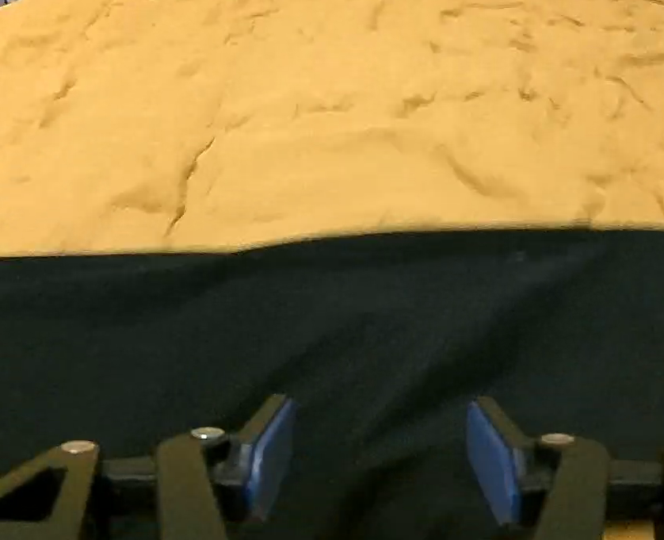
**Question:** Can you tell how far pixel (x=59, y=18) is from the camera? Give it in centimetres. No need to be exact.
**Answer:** 102

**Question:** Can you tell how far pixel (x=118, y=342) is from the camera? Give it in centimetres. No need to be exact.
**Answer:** 32

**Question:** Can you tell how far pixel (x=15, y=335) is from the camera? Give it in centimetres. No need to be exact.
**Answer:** 33

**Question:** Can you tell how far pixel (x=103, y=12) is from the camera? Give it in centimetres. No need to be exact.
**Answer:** 106

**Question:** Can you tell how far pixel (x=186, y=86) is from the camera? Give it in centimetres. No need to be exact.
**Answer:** 68

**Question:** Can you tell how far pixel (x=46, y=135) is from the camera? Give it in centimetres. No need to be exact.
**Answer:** 60

